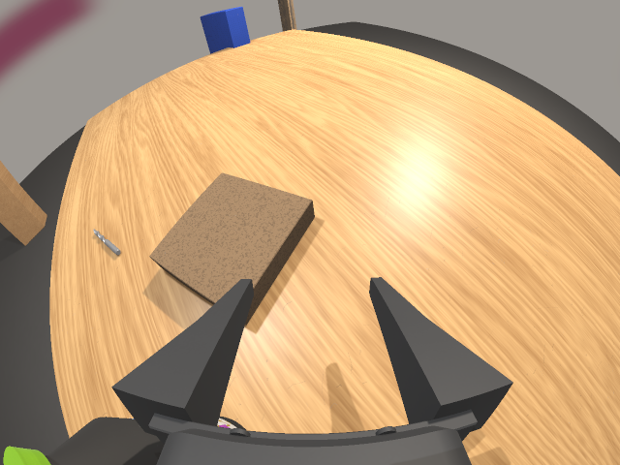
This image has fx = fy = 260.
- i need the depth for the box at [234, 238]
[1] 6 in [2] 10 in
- 2
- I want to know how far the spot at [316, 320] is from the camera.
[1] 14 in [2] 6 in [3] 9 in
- 3
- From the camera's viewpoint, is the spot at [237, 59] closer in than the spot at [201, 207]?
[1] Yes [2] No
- 2
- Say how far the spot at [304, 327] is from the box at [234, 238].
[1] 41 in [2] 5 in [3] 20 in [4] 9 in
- 2
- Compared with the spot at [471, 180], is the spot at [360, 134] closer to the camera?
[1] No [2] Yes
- 1
